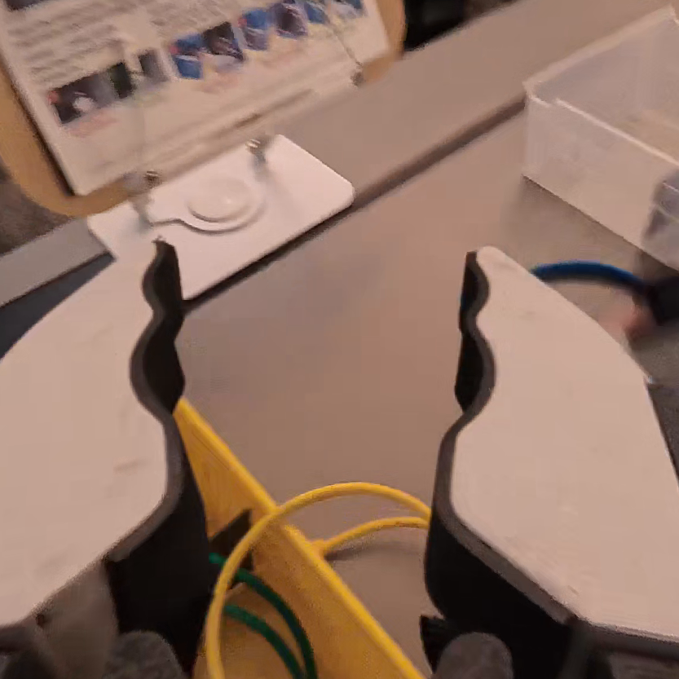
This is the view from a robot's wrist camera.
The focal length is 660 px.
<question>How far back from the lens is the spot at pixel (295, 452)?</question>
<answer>Roughly 18.5 in.</answer>
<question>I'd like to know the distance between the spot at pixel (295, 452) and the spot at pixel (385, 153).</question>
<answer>13.9 in</answer>
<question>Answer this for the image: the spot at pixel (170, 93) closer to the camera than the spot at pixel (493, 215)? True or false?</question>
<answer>true</answer>
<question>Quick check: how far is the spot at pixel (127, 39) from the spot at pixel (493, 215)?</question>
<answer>About 14.0 in.</answer>
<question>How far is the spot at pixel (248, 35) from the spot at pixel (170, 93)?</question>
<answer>Close to 2.9 in.</answer>
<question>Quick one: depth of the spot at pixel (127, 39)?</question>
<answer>Around 16.4 in.</answer>
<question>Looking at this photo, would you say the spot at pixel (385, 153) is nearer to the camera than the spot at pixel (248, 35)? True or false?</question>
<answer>false</answer>
